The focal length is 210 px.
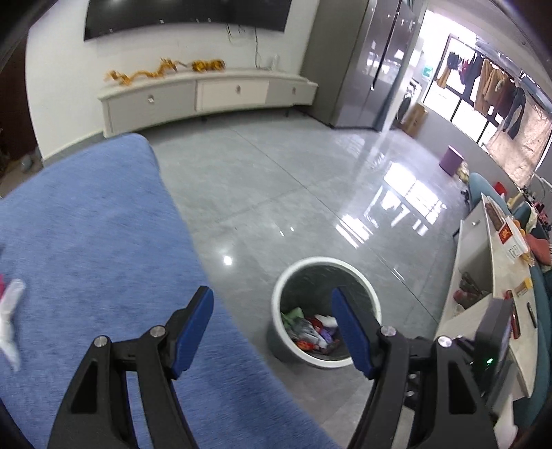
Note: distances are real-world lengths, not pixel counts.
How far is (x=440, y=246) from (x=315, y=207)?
0.900 m

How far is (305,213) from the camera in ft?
3.138

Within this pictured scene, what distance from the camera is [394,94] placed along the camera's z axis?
1.833m

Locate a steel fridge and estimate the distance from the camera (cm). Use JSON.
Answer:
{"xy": [376, 66], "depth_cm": 139.5}

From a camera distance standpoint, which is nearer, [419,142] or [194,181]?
[194,181]

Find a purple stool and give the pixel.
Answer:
(452, 161)

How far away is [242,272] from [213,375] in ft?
1.897

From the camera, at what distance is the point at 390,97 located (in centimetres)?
189.1

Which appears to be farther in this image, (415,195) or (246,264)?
(415,195)

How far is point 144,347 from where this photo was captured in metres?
0.060

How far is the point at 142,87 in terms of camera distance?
2.725ft

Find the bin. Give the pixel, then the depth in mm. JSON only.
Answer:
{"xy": [373, 294], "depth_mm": 434}

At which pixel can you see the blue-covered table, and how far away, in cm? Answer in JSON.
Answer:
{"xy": [97, 225], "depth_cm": 18.3}

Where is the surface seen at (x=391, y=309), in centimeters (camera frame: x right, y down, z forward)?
(47.2, 30.6, 71.2)

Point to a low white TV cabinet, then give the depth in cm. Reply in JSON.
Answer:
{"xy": [207, 97], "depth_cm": 117.6}

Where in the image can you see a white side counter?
(497, 283)

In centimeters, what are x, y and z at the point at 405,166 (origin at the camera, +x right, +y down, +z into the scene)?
(131.0, -65.5, 173.4)

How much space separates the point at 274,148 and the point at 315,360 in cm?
124.8

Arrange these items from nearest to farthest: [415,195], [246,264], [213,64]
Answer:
[246,264] < [213,64] < [415,195]

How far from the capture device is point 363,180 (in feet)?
4.274

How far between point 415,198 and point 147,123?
6.437ft

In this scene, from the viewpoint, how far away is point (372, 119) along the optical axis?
206.6cm

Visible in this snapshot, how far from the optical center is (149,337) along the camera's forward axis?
0.066m
